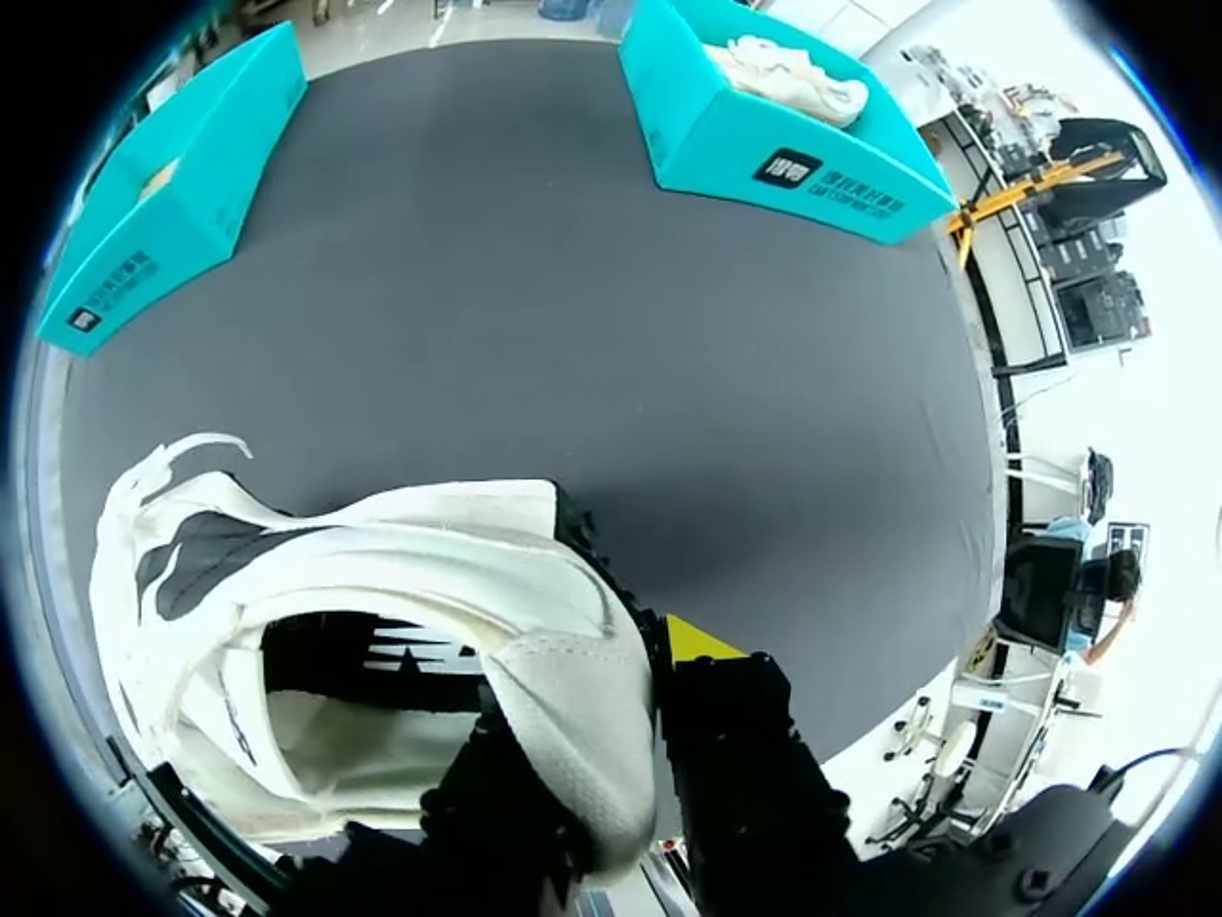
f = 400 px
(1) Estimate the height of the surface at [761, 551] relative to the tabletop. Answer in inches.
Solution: About 0.0 inches
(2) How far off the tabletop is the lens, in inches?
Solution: About 11.3 inches
